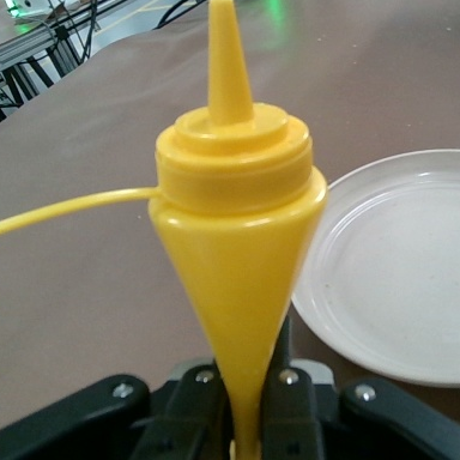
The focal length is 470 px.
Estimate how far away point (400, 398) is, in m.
0.108
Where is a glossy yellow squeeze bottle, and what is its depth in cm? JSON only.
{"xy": [236, 211], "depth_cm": 10.0}
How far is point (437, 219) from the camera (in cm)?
33.8
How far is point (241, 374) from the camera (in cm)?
11.5
